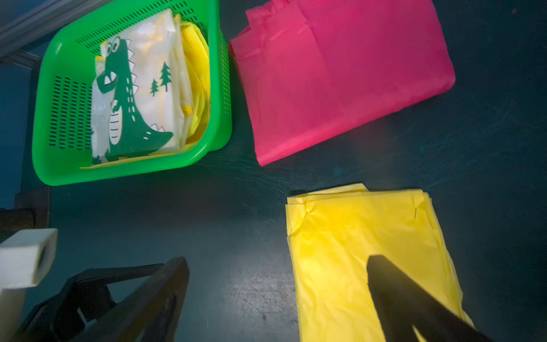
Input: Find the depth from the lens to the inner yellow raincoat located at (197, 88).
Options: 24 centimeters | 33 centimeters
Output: 33 centimeters
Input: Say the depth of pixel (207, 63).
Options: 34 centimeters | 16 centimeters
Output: 34 centimeters
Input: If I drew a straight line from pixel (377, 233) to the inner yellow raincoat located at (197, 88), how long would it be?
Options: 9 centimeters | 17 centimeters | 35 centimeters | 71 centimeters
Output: 35 centimeters
